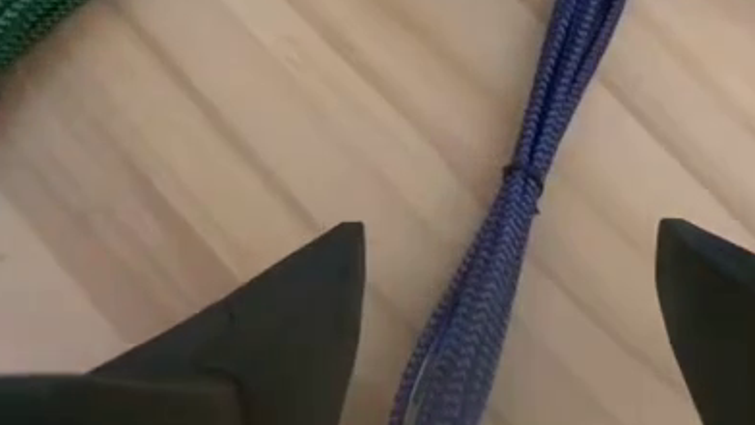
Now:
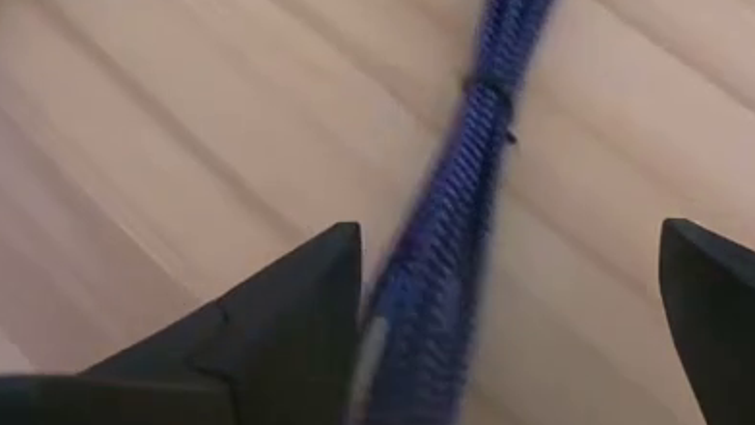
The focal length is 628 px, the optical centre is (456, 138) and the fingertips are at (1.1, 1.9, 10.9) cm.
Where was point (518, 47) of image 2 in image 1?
[554, 140]
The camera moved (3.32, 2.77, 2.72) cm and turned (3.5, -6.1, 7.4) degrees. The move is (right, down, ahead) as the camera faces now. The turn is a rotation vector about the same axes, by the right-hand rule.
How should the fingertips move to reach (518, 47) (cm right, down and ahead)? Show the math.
Match in image 1: (554, 140)
Lens distortion: small
Corrected for the turn = (554, 140) rotated by (-3.5, 6.1, -7.4) degrees = (626, 161)
Parallax in y = 161 - 47 = 114 px
Pixels from centre = 161 - 138 = 23 px
Depth = (focal length × move down - pixels from centre × move ahead) / parallax = (628 × 2.77 - 23 × 2.72) / 114 = (1739.56 - 62.56) / 114 = 1677 / 114 = 14.7 cm
Right of the camera = (x - centre x) × depth / focal length = (518 - 456) × 14.7 / 628 = 1.5 cm
Down from the camera = (y - centre y) × depth / focal length = (47 - 138) × 14.7 / 628 = -2.1 cm
Offset = (right, down, depth) - fingertips = (1.5, -2.1, 14.7) - (1.1, 1.9, 10.9) = (0.4, -4.0, 3.8) cm
Between the fingers? no
